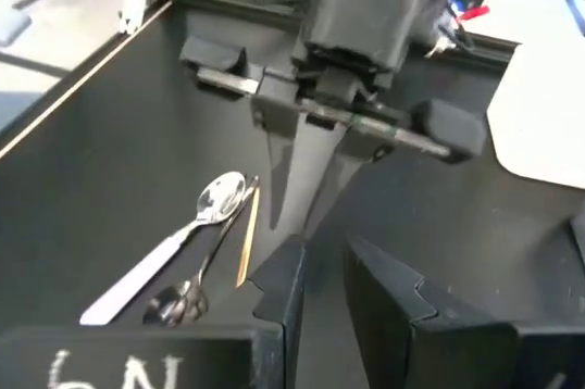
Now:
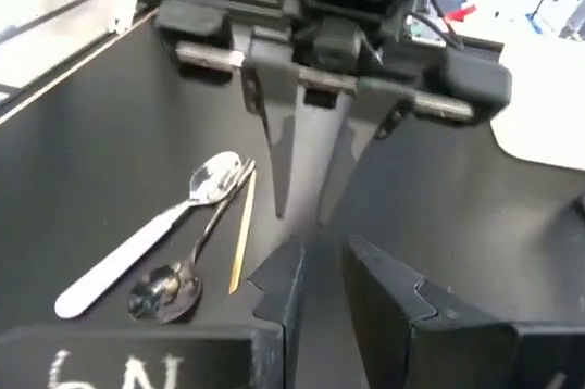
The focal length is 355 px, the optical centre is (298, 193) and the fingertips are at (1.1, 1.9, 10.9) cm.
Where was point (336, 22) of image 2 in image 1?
[337, 72]
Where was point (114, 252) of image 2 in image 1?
[126, 276]
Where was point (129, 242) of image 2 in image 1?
[140, 266]
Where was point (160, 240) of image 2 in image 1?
[169, 260]
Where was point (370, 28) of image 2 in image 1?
[366, 78]
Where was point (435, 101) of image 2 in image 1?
[418, 141]
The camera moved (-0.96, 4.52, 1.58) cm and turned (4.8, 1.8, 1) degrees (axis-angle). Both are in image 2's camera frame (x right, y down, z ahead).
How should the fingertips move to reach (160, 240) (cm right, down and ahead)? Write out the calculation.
Same point in image 1: (169, 260)
Lens distortion: small
Without the rotation = (169, 260) rotated by (-4.8, -1.8, -1) degrees = (155, 295)
Parallax in y = 295 - 240 = 55 px
Pixels from centre = 295 - 193 = 102 px
Depth = (focal length * move down - pixels from centre * move ahead) / parallax = (355 * 4.52 - 102 * 1.58) / 55 = (1604.6 - 161.16) / 55 = 1443.44 / 55 = 26.2 cm
Right of the camera = (x - centre x) * depth / focal length = (160 - 298) * 26.2 / 355 = -10.2 cm
Down from the camera = (y - centre y) * depth / focal length = (240 - 193) * 26.2 / 355 = 3.5 cm
From the fingertips = (right, down, depth) - fingertips = (-10.2, 3.5, 26.2) - (1.1, 1.9, 10.9) = (-11.3, 1.6, 15.3) cm
Is that point where the fingertips would close? no
